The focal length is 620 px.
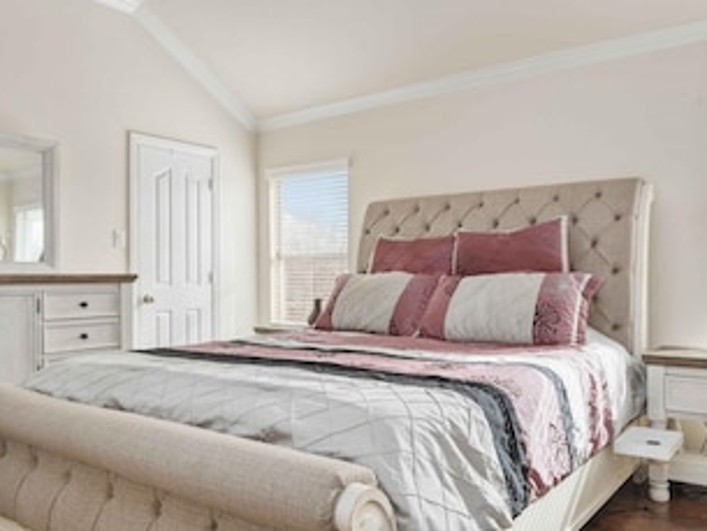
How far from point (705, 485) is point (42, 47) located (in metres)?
4.55

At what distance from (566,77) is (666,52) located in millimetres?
564

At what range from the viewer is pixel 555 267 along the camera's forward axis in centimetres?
313

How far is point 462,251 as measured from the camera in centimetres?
342

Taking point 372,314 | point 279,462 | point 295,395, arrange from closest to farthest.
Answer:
point 279,462
point 295,395
point 372,314

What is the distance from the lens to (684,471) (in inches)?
114

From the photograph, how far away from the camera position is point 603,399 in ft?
7.94

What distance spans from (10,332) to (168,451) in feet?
7.85

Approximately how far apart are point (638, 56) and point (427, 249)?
1.58 meters

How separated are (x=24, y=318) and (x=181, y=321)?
1366mm

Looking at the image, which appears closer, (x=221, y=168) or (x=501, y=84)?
(x=501, y=84)

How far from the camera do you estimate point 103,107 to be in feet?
14.4

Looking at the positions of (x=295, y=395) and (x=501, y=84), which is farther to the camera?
(x=501, y=84)

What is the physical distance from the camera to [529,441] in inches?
70.2

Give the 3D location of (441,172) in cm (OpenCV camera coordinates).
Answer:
(62, -62, 417)

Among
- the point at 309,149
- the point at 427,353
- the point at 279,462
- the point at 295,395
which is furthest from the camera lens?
the point at 309,149

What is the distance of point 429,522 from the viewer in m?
1.32

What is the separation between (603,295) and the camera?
312cm

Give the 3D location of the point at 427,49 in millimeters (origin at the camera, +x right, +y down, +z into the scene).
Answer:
(496, -1361, 3951)

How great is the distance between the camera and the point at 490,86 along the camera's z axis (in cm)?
393

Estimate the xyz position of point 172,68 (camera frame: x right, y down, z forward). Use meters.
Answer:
(-1.29, -1.44, 4.80)

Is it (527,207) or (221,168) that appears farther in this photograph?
(221,168)

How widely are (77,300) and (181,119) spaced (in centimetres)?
170
